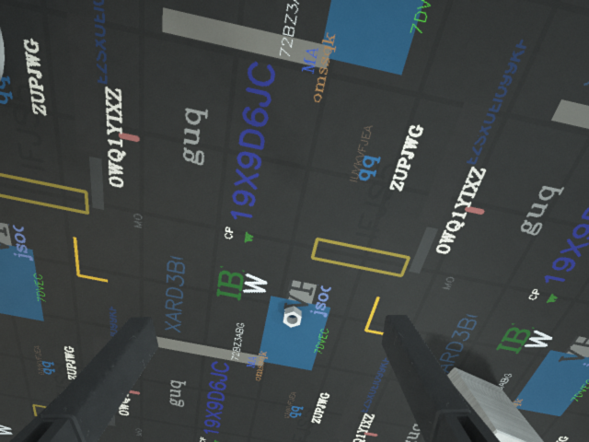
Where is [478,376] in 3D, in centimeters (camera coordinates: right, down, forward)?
(15.5, 13.1, 20.3)

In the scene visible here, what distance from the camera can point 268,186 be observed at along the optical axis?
0.517 feet

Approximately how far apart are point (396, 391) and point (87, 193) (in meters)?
0.289

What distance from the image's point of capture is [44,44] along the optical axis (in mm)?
136

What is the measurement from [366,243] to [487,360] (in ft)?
0.488

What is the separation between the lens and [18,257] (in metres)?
0.181

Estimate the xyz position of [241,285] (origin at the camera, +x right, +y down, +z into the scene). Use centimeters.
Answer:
(-4.0, 4.9, 18.2)

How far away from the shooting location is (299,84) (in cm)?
13.8

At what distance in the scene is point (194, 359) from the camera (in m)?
0.207

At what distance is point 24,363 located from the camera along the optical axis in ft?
0.706

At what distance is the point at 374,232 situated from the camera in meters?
0.165

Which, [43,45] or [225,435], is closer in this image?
[43,45]

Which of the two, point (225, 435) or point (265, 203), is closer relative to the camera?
point (265, 203)

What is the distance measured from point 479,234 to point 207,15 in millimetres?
213

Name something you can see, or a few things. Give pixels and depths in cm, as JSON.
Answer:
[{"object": "nut", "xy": [292, 319], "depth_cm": 18.8}, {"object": "cube", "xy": [493, 408], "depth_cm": 17.5}]

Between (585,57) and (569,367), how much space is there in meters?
0.229

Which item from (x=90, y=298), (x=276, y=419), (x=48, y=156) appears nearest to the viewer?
(x=48, y=156)

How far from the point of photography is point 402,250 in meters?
0.169
